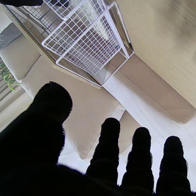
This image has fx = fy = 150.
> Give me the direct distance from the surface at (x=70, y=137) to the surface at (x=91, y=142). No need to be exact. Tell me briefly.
Roughly 0.08 meters.
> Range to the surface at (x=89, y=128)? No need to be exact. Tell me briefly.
I'd estimate 0.56 meters.
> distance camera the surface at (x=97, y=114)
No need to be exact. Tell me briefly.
Its depth is about 0.56 meters.
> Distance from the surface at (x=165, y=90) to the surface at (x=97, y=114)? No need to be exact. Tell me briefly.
approx 0.26 meters
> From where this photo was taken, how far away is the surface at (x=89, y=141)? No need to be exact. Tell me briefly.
0.56 meters or so.
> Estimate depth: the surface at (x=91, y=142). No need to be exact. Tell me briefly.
Estimated at 0.56 meters.
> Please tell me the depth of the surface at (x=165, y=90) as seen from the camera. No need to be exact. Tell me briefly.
Depth: 0.46 meters.
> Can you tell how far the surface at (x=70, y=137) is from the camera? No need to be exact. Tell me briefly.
About 0.58 meters from the camera.
